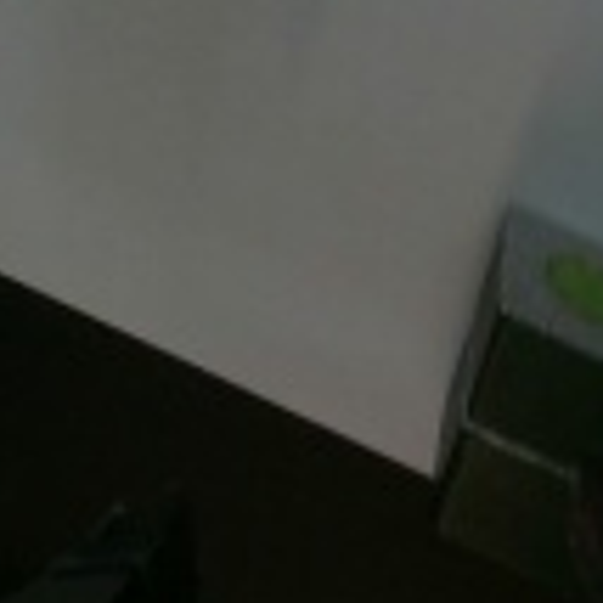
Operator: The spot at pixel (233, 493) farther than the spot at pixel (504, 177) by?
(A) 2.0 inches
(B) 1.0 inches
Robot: (A) 2.0 inches
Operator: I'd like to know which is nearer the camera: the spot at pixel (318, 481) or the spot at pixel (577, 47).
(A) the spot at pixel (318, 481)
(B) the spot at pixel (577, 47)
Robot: (B) the spot at pixel (577, 47)
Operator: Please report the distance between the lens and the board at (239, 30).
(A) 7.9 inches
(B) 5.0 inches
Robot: (A) 7.9 inches
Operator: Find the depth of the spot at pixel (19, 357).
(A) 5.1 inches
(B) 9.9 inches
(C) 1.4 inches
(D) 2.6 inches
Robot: (B) 9.9 inches
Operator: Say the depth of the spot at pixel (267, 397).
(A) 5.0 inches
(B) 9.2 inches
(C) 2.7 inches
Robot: (B) 9.2 inches
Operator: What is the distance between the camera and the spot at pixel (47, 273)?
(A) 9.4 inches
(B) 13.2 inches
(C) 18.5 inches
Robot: (A) 9.4 inches
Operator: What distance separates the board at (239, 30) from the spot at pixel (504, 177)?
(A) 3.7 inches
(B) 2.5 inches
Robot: (B) 2.5 inches
